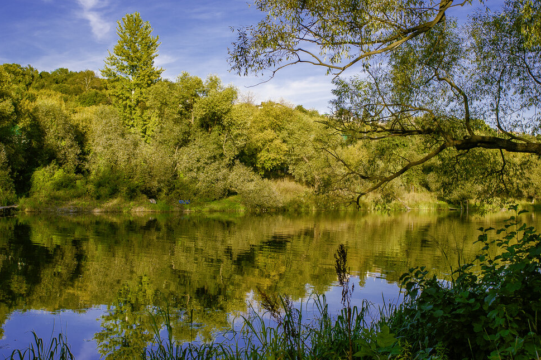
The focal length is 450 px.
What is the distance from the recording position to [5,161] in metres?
25.6

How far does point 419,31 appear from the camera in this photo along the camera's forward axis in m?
7.76

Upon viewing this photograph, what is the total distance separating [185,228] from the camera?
2195cm

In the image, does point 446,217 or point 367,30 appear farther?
point 446,217

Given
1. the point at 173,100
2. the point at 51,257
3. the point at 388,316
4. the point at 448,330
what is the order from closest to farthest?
1. the point at 448,330
2. the point at 388,316
3. the point at 51,257
4. the point at 173,100

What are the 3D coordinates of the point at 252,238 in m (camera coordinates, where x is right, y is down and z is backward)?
(-0.77, 2.49, -19.48)

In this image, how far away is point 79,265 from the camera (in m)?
12.8

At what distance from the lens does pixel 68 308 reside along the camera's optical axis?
895 centimetres

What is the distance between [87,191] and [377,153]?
76.7 feet

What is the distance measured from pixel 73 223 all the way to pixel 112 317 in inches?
638

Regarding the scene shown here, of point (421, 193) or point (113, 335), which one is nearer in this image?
point (113, 335)

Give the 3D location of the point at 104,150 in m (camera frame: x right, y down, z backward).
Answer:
(-11.20, -1.98, -30.26)

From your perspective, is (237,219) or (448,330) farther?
(237,219)

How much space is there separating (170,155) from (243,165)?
582 centimetres

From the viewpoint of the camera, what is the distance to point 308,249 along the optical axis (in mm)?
16811

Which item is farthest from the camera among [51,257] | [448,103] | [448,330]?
[51,257]

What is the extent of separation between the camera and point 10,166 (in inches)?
1048

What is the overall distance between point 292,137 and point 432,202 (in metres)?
13.1

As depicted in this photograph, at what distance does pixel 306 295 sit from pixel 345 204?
2.17m

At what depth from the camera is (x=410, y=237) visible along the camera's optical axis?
20557 millimetres

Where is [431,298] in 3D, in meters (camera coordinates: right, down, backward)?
(1.37, 1.01, -3.95)

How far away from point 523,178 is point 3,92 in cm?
2712

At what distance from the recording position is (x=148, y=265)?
13.2 metres
